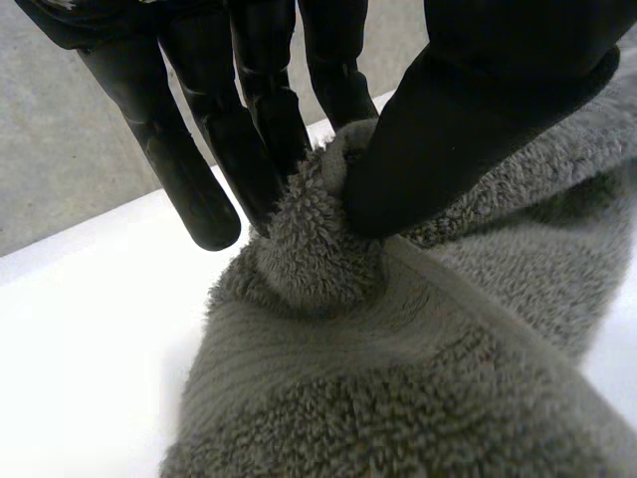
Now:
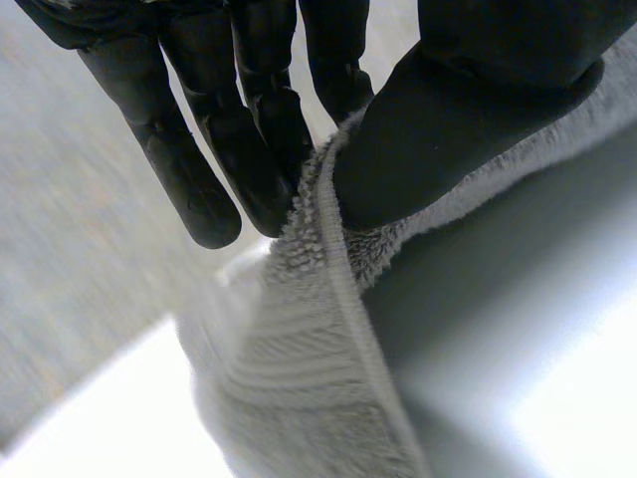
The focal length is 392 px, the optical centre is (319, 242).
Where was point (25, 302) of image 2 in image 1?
out of view
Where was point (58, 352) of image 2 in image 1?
out of view
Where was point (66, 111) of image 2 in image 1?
out of view
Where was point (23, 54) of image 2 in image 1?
out of view
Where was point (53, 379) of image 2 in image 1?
out of view
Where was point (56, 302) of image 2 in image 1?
out of view
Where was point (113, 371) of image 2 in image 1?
out of view
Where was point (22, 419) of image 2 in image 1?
out of view
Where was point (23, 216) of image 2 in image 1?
out of view
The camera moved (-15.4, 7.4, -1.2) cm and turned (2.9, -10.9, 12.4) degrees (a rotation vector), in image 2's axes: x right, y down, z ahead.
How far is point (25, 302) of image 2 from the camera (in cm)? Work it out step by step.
In image 1: out of view, so can't triangulate
Depth by eye ≈ 50.3 cm
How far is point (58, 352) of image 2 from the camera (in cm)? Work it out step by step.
In image 1: out of view, so can't triangulate
Depth by eye ≈ 52.3 cm
